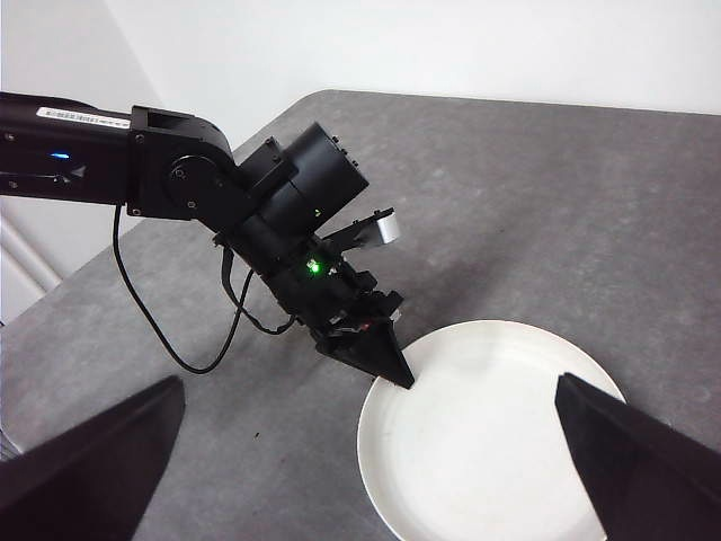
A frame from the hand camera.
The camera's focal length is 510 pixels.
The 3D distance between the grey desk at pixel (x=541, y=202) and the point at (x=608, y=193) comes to seven centimetres.
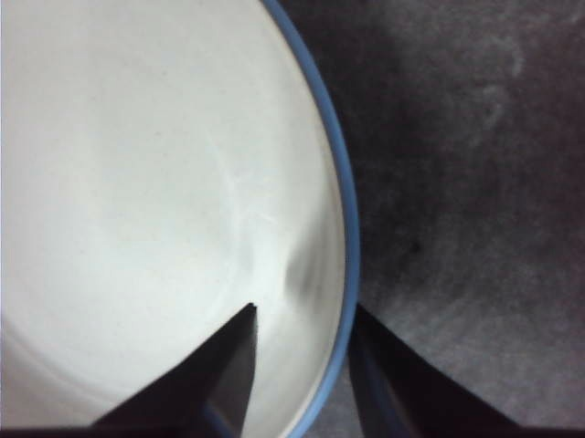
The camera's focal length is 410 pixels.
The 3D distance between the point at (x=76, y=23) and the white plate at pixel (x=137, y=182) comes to six centimetres.
